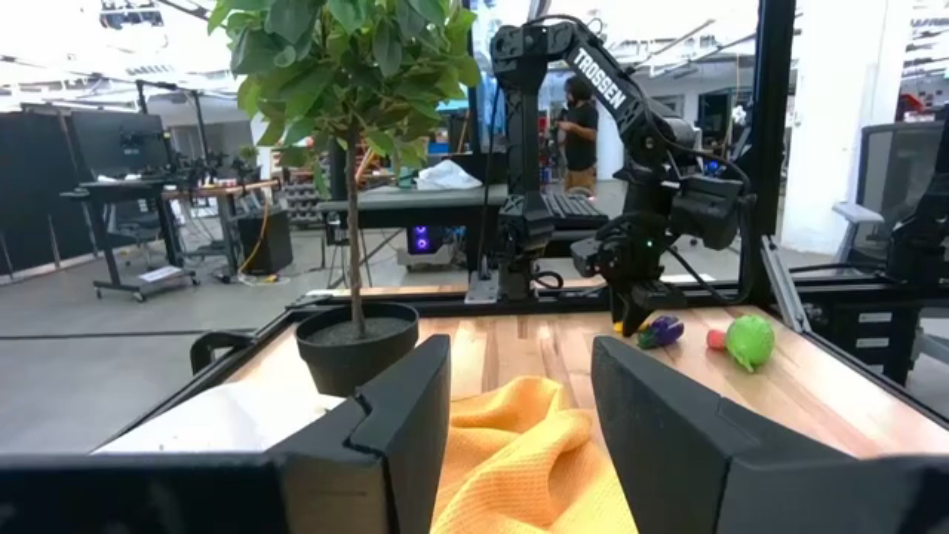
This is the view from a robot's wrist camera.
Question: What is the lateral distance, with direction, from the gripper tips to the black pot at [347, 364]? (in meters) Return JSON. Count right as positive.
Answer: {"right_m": -0.136}

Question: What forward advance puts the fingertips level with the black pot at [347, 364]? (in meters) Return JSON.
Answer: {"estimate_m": 0.303}

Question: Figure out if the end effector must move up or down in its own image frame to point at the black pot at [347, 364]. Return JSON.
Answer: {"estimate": "down"}

